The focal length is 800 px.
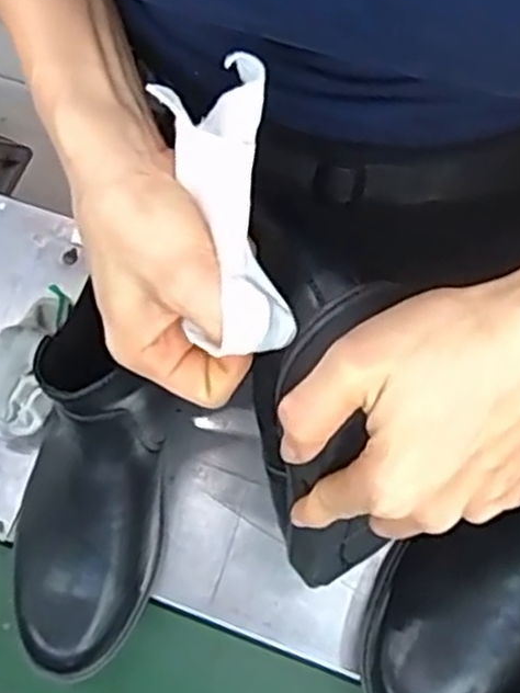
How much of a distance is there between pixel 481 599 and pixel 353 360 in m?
0.260

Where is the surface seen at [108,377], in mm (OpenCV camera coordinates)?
(-76, 15, 401)

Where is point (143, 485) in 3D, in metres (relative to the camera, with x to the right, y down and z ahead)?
(-0.070, 0.082, 0.487)

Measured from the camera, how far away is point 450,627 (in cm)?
47.8

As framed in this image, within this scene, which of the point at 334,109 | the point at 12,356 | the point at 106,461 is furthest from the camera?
the point at 12,356

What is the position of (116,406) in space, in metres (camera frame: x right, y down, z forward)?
(-0.075, 0.030, 0.422)

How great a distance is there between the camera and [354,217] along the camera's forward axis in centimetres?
37.4

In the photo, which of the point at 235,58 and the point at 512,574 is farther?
the point at 512,574

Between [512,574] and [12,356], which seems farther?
[12,356]

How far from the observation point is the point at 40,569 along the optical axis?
20.24 inches

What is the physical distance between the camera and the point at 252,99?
287mm

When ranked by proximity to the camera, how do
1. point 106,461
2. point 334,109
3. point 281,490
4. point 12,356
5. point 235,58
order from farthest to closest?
point 12,356 > point 106,461 > point 281,490 > point 334,109 > point 235,58

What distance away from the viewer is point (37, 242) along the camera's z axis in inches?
23.79

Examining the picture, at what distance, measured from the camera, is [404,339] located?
10.73 inches

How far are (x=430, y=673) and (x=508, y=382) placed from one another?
0.278 m

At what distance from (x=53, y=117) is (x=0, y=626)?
39.6 cm

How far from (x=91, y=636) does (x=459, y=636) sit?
215mm

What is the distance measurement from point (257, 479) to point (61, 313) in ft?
0.586

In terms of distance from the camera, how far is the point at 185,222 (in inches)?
11.74

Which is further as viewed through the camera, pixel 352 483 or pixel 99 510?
pixel 99 510

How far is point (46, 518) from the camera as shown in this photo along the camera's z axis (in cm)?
52.4

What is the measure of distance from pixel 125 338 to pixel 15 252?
320 millimetres

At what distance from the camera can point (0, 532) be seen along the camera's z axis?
551mm
